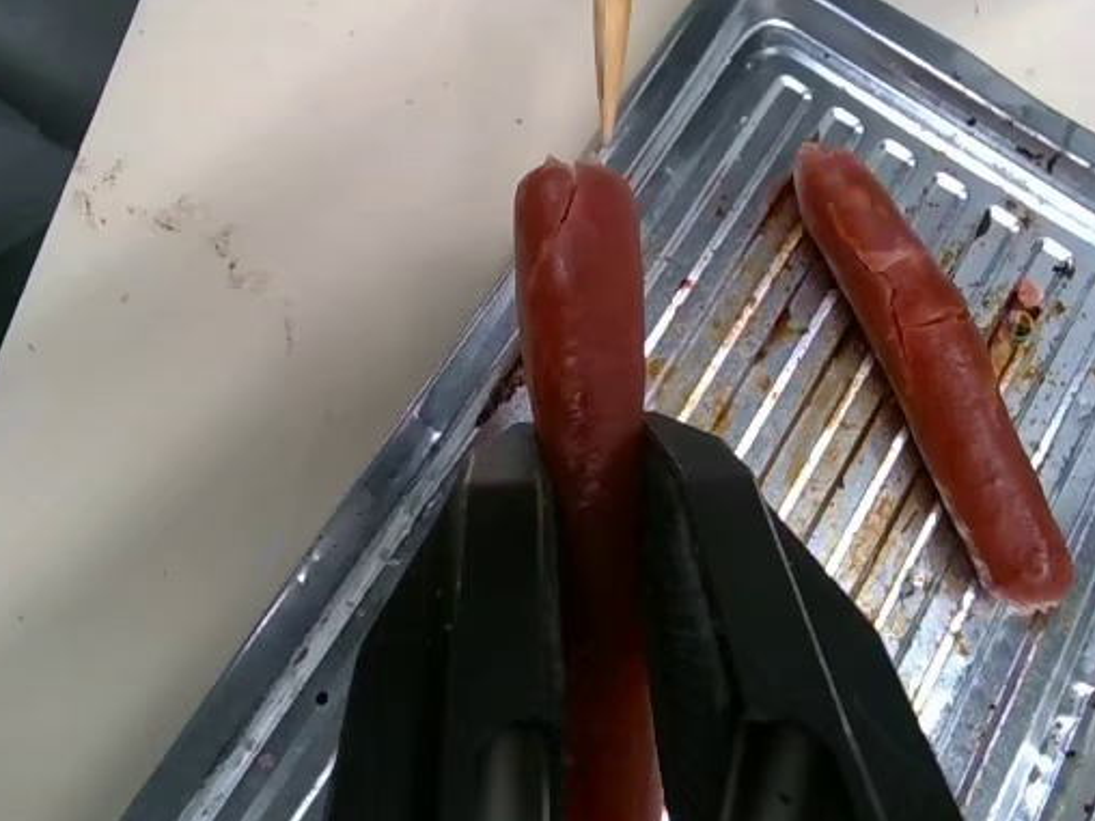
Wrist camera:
Q1. What's the actual width across the sausage at column 908, row 304? Measure in inches. Return JSON.
A1. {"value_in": 0.7}

Q2. Next: overall length of the sausage at column 908, row 304. Measure in inches. Return JSON.
A2. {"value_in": 3.6}

Q3. Estimate the camera's range to the sausage at column 908, row 304. Measure in inches. Return JSON.
A3. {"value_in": 6.2}

